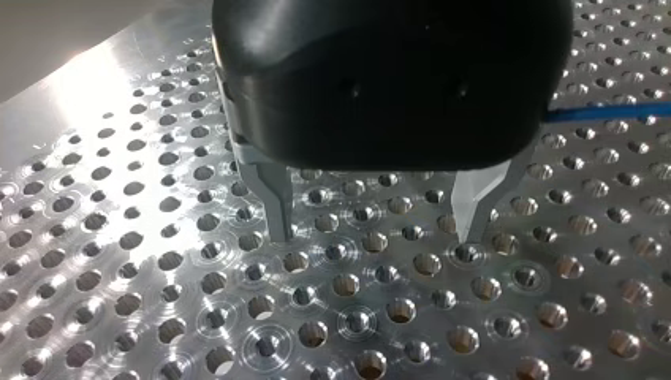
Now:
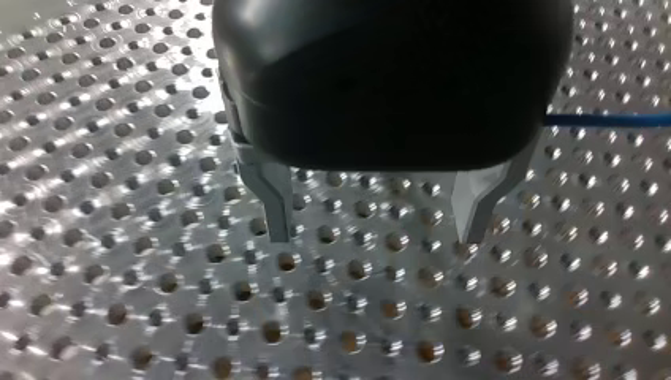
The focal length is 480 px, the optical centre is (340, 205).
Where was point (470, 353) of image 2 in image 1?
out of view
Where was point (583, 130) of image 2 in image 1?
[650, 113]
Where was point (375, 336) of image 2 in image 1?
out of view
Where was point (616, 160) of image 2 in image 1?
out of view
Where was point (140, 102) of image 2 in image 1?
[136, 260]
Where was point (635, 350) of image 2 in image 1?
out of view
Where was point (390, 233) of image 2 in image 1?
[535, 307]
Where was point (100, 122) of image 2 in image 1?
[93, 306]
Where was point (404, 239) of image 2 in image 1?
[556, 308]
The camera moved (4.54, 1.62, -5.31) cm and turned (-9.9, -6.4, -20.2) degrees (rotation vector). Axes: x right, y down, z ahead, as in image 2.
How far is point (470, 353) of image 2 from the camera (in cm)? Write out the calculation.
Match in image 1: out of view, so can't triangulate
Depth by eye ≈ 17.4 cm
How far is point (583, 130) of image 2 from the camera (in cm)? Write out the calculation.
Match in image 1: (650, 113)
Lens distortion: small
Corrected for the turn = (650, 113) rotated by (9.9, 6.4, 20.2) degrees = (773, 152)
Shift in x = 773 - 583 = 190 px
Pixels from centre = 773 - 340 = 433 px
Depth = (focal length * move right - pixels from centre * move ahead) / shift = (480 * 4.54 - 433 * (-5.31)) / 190 = (2179.2 - (-2299.23)) / 190 = 4478.43 / 190 = 23.6 cm
